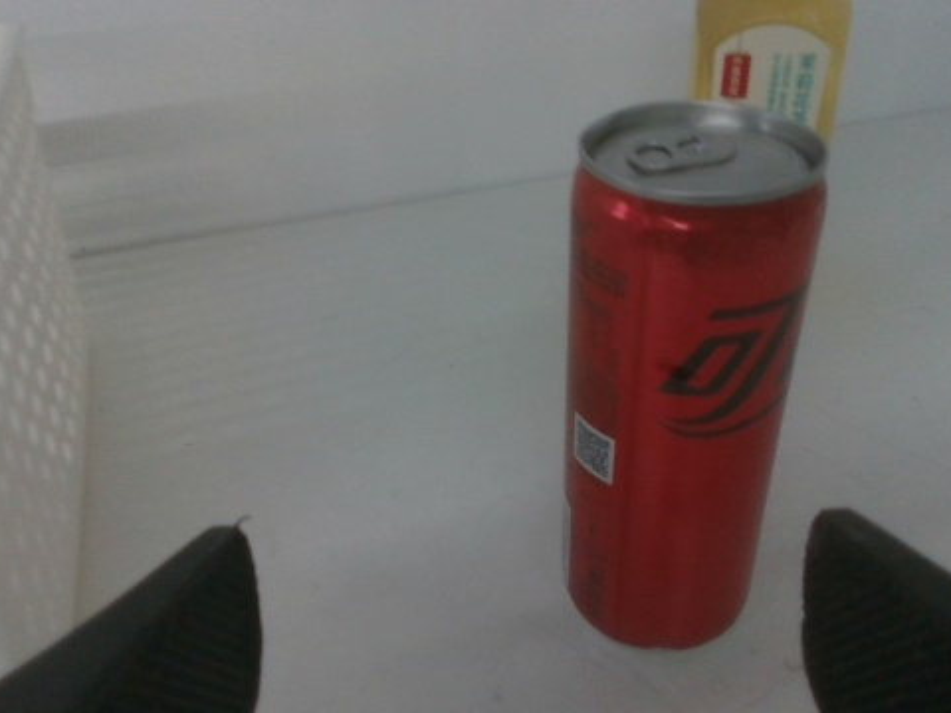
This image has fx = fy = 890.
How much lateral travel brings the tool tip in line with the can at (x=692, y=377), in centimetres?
3.8 right
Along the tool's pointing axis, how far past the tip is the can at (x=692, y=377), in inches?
3.2
